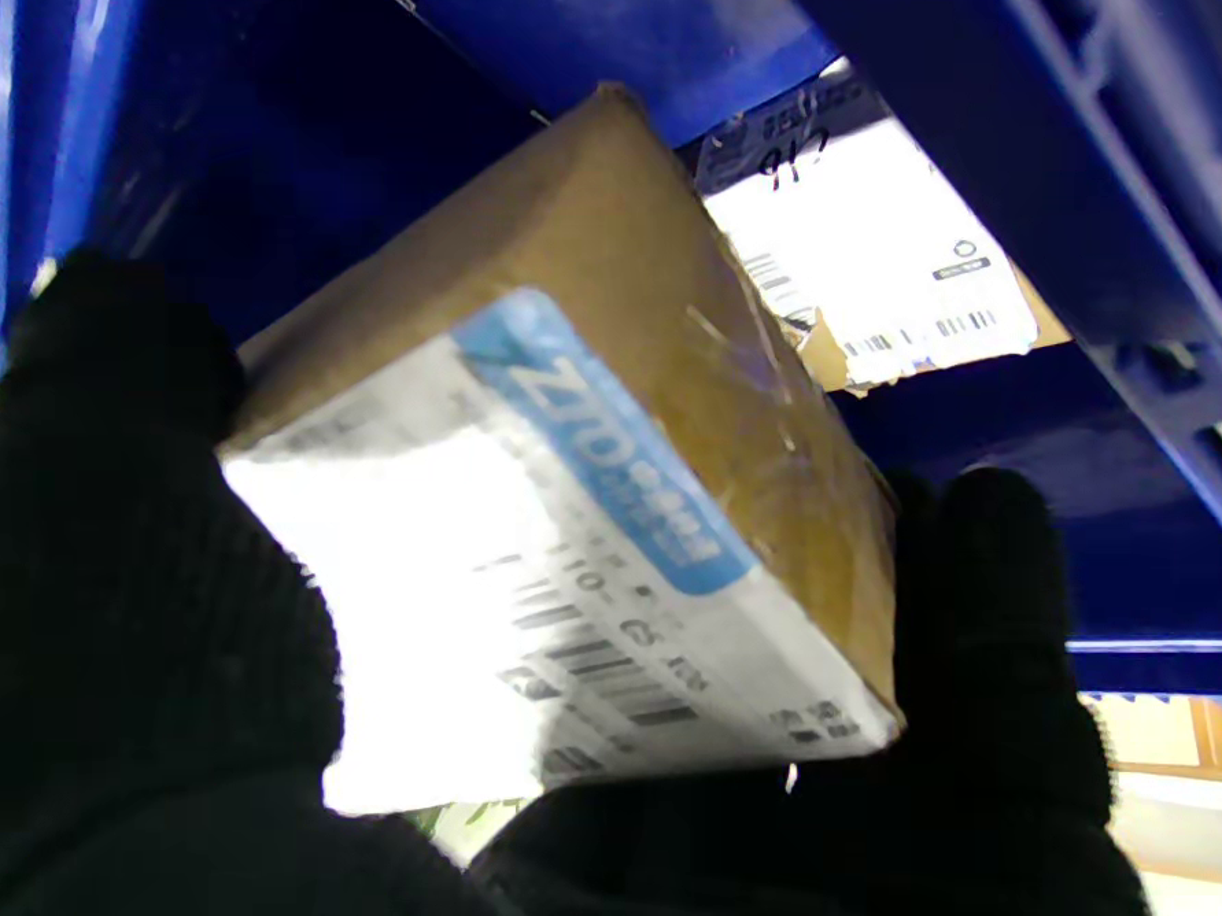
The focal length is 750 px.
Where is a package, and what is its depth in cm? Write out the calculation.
Pixel: (883, 272)
Edges: (753, 110), (950, 366)
Size in pixels = sqrt((950 - 753)**2 + (366 - 110)**2) = 323 px
True size ~ 11.0 cm
Depth = focal length * true size / size in pixels = 750 * 11.0 / 323 = 25.5 cm
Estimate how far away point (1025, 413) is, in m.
0.273
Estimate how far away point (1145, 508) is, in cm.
22.8
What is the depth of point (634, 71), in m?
0.222
